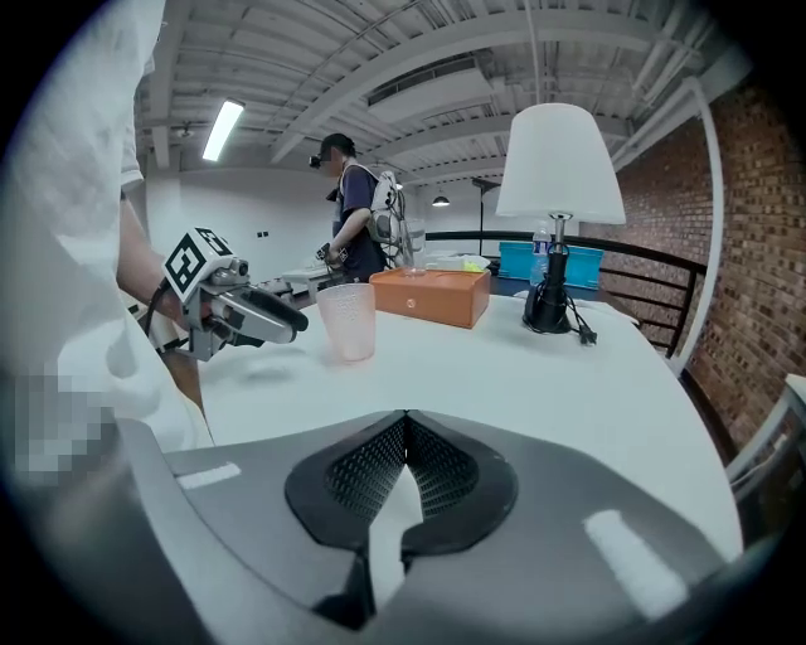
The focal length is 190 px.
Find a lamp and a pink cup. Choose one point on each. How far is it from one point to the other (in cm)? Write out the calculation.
Lamp: pixel (554, 190), depth ≈ 17.3 cm
Pink cup: pixel (346, 321), depth ≈ 22.5 cm
Difference in the image plane ≈ 30.4 cm
Depth difference = 22.5 - 17.3 = 5.2 cm
Total distance = sqrt(difference in the image plane^2 + depth difference^2) = sqrt(30.4^2 + 5.2^2) = 30.8 cm
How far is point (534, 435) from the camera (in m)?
0.134
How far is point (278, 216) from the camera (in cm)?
297.0
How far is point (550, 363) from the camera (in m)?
0.218
